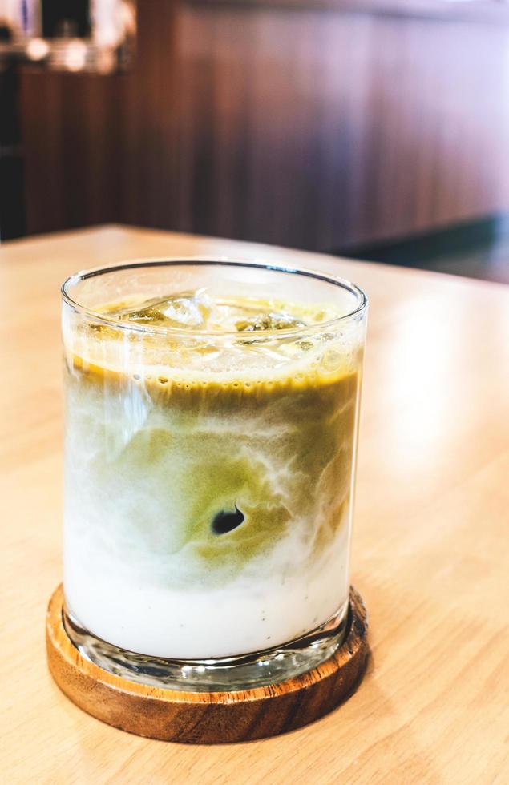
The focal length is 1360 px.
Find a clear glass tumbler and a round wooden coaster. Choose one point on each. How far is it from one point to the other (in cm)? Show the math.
Clear glass tumbler: pixel (210, 469), depth ≈ 35.2 cm
Round wooden coaster: pixel (207, 706), depth ≈ 36.5 cm
Offset in the image plane ≈ 6.4 cm
Depth offset = 36.5 − 35.2 = 1.3 cm
Total distance = √(offset in the image plane² + depth offset²) = √(6.4² + 1.3²) = 6.5 cm
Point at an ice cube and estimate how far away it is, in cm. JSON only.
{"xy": [171, 311], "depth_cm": 38.0}
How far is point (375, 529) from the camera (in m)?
0.493
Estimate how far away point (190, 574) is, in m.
0.359
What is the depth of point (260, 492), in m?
0.357
